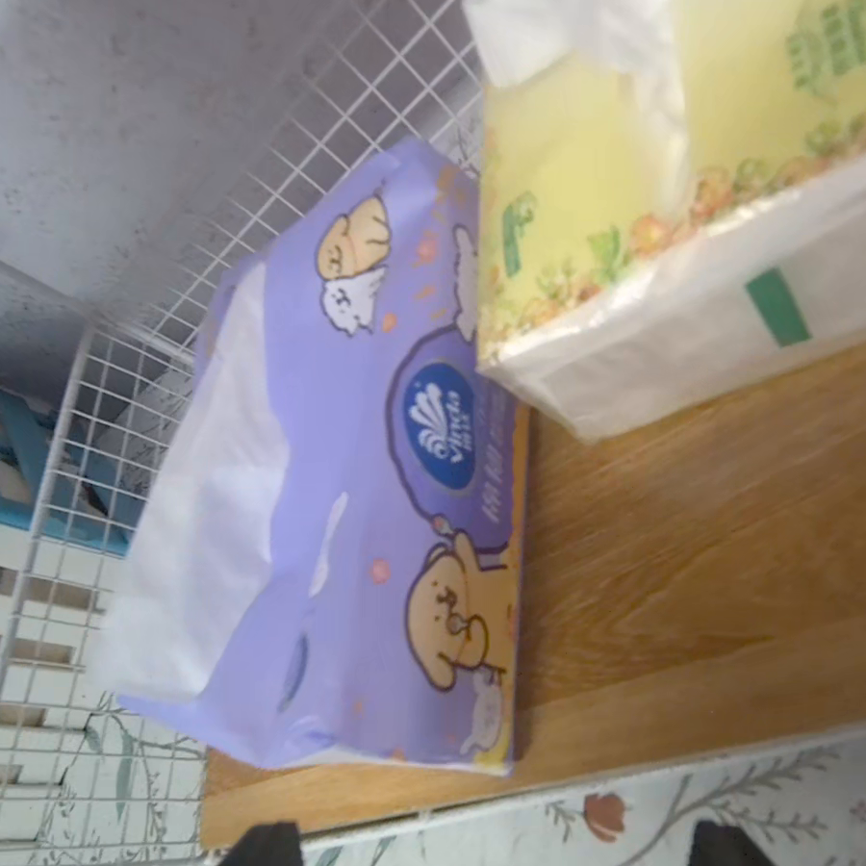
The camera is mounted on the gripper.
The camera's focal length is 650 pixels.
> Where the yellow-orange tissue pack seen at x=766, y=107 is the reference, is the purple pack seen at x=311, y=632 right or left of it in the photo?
Left.
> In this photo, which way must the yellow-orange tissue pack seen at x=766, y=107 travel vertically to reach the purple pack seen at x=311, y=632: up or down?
Down.
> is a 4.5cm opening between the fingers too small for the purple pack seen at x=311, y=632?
Yep.
